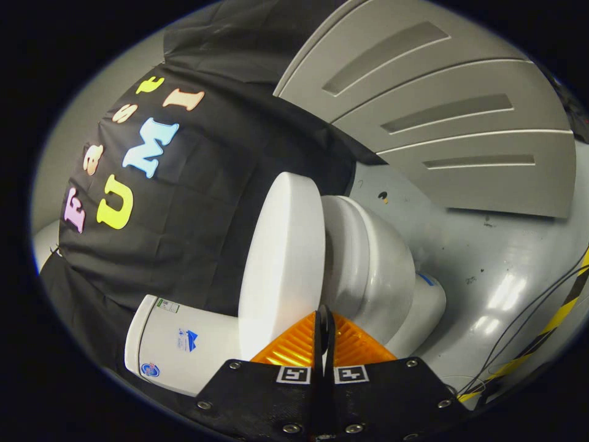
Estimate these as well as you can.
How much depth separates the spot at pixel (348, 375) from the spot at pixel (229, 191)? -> 94.1 centimetres
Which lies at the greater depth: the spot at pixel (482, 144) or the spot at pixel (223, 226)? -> the spot at pixel (223, 226)
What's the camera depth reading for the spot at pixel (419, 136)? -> 22.2 centimetres
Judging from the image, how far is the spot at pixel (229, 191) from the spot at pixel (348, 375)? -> 103.8 centimetres
